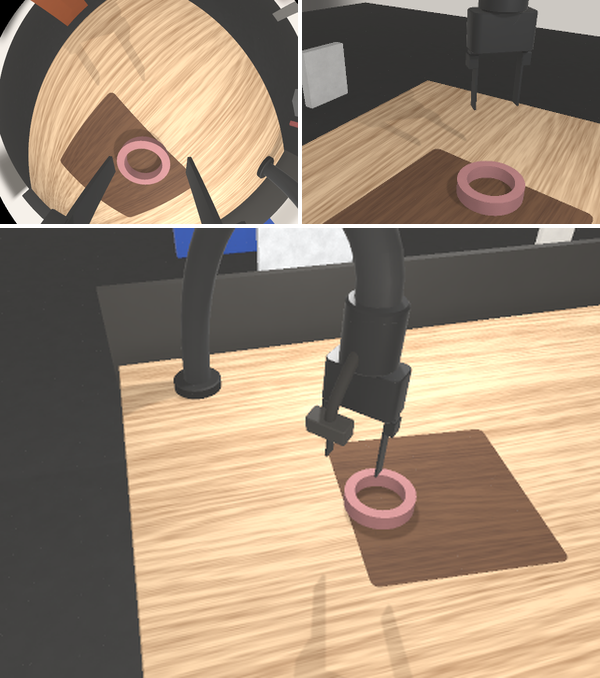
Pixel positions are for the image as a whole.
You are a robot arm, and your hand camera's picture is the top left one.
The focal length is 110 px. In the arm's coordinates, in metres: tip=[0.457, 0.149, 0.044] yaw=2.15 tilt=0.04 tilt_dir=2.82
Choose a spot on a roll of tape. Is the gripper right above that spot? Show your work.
Roll of tape: pixel (139, 175)
Spot straight below the gripper: (152, 129)
Error right in the image ~ -0.032 m
Error up in the image ~ -0.103 m
Image right, in the arm's axes = (cos(yaw), sin(yaw)) = (cos(2.15), sin(2.15)) = (-0.547, 0.837)
Image up, in the arm's axes = (-sin(yaw), cos(yaw)) = (-0.837, -0.547)
Move = error right * image right + error up * image up = -0.032 * (-0.547, 0.837) + (-0.103) * (-0.837, -0.547) = (0.104, 0.030) m
New position = tip + move = (0.457, 0.149) + (0.104, 0.030) = (0.561, 0.179) m
Distance to move = sqrt(0.104**2 + 0.030**2) = 0.108 m
Lined up (within 0.02 m)? 0.108 >= 0.02, so no
